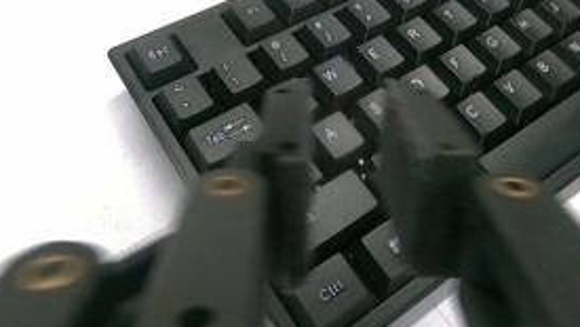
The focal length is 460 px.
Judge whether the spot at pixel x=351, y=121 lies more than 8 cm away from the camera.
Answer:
yep
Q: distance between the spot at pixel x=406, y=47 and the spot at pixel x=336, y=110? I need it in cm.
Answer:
3.9
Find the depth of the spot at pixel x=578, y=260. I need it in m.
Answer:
0.058
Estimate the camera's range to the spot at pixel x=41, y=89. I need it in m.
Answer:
0.176
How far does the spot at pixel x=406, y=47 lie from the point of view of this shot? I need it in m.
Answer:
0.166
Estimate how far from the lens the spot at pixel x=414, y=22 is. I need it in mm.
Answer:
170
